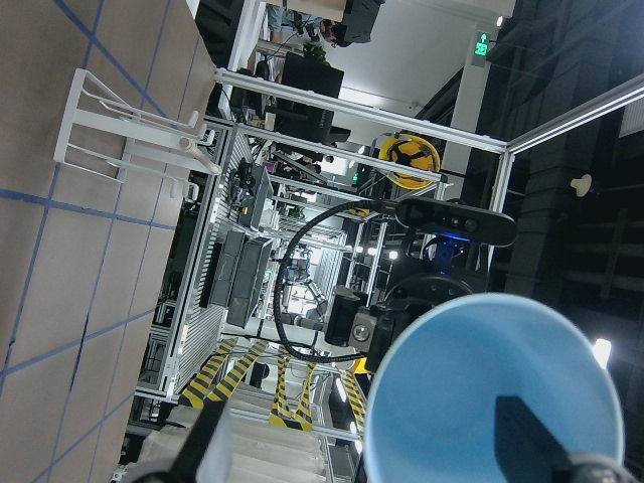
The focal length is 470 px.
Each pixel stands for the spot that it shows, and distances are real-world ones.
What's the distance between the point at (121, 145) and the point at (481, 271)?
28.3 in.
Is it the point at (481, 271) or the point at (121, 145) that's farther from the camera?
The point at (121, 145).
Quick one: depth of the point at (225, 424)?
5.5 in.
camera to the point at (63, 107) distance pls
24.7 in.
From where this photo was taken, how far away is the point at (105, 245)?
34.6 in.
Estimate how far from the lens the point at (69, 33) is.
23.5 in.
I want to know how far the point at (70, 104) is from the camera.
24.8 in.
